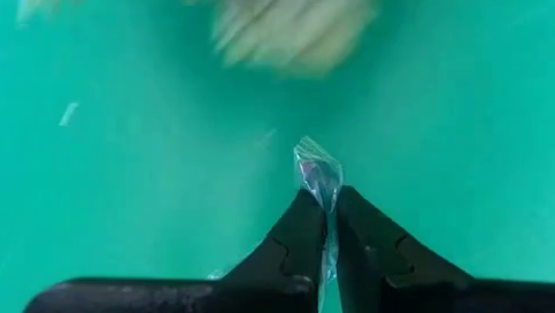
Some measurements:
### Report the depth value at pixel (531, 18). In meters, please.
0.146 meters.

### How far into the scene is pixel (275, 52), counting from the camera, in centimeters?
14.8 centimeters.

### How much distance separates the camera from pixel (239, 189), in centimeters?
14.4 centimeters.

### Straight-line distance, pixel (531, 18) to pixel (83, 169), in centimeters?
18.8 centimeters.

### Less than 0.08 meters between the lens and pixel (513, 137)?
Nope.

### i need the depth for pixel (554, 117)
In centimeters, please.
14.2 centimeters.

